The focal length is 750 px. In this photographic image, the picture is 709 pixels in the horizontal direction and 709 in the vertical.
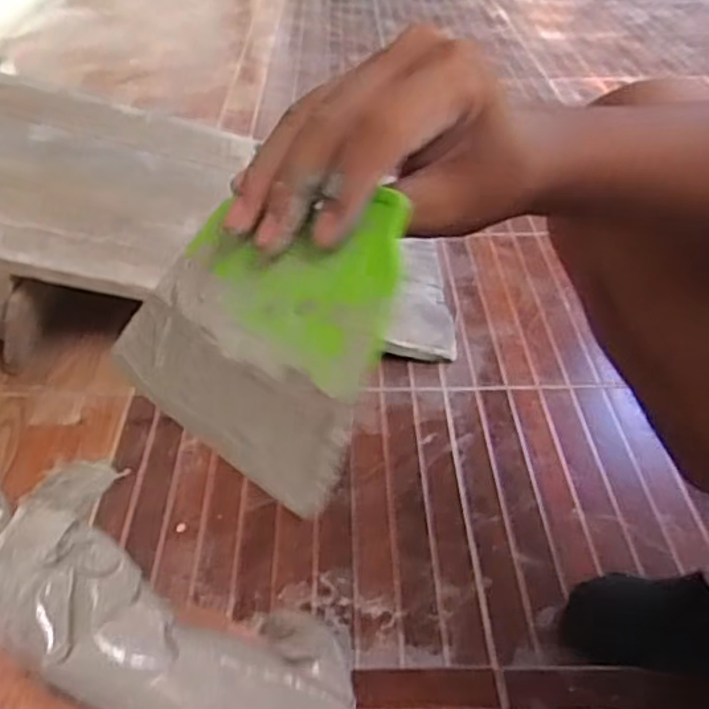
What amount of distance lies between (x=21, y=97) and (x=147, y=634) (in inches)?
48.41

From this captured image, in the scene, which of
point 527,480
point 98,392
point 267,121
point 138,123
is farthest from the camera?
point 267,121

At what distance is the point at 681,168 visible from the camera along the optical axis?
13.67 inches

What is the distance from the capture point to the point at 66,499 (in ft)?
0.502

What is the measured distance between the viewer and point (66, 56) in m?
2.062

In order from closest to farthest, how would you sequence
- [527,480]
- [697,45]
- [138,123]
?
[527,480] → [138,123] → [697,45]

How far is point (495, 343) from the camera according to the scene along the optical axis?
1.039m

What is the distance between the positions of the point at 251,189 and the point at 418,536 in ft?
1.851

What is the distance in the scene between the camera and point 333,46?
2183 mm

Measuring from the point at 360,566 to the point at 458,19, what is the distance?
215.9 centimetres

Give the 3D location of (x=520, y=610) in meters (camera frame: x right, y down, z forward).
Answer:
(0.157, 0.243, 0.703)

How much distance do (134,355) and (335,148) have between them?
0.119 m

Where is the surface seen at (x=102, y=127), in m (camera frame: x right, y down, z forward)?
(-0.403, -0.362, 1.194)

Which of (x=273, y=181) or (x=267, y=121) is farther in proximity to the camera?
(x=267, y=121)

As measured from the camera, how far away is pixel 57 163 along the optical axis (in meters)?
1.069

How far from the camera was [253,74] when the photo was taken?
1.980 meters

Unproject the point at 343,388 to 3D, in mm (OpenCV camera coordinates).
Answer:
(-4, 11, 235)

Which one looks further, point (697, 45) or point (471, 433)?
point (697, 45)

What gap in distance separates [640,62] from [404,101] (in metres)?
2.103

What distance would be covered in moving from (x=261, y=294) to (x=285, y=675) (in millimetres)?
134

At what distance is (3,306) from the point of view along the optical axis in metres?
0.903

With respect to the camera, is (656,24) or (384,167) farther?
(656,24)

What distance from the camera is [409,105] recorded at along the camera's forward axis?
0.816 feet
